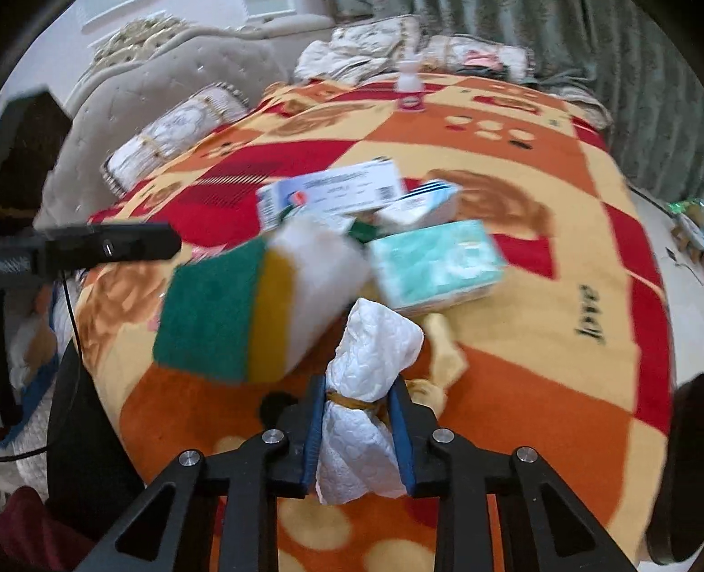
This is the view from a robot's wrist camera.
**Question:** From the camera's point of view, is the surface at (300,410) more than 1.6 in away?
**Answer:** Yes.

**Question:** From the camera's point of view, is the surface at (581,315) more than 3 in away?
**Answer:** Yes.

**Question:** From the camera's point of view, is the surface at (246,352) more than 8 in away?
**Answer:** No.

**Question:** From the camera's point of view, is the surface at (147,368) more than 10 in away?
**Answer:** No.

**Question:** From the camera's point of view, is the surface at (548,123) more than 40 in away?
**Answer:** No.

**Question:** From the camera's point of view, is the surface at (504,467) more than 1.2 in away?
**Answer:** Yes.

